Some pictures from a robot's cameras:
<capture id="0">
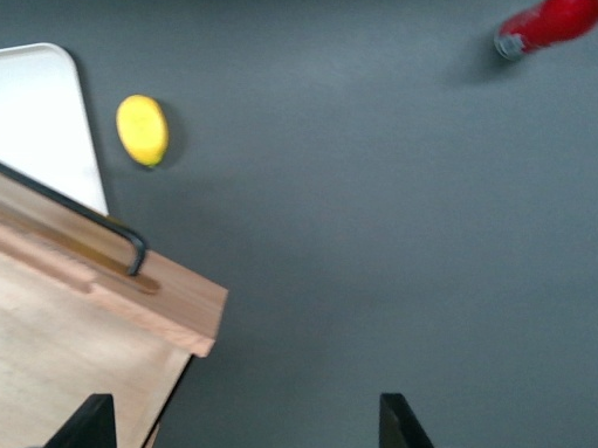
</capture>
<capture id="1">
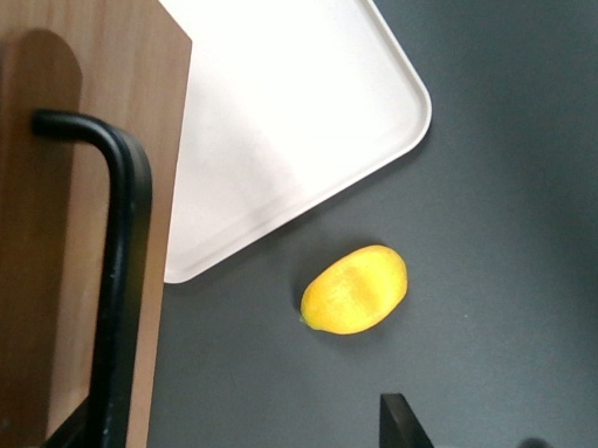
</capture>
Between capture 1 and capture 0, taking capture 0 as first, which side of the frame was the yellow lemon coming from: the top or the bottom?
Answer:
the top
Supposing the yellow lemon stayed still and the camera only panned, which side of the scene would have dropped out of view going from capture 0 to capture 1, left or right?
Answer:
right
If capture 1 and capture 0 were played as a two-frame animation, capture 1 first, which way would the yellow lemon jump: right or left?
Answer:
left
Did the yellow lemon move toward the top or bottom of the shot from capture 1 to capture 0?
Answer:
top
